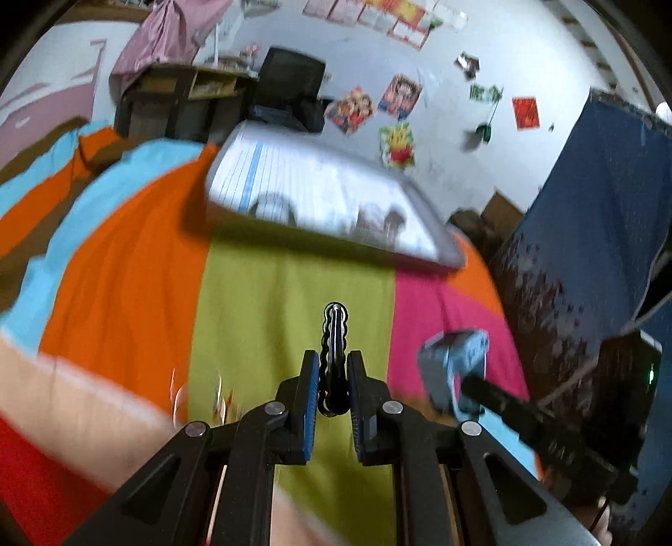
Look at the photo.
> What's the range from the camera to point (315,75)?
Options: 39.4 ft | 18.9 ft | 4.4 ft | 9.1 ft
4.4 ft
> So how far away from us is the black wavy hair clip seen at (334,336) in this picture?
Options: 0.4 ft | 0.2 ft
0.4 ft
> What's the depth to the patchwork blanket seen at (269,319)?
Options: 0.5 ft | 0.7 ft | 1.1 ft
0.7 ft
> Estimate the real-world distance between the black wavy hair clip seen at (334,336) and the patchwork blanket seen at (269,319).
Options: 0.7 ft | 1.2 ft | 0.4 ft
0.4 ft
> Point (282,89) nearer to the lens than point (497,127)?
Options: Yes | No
Yes
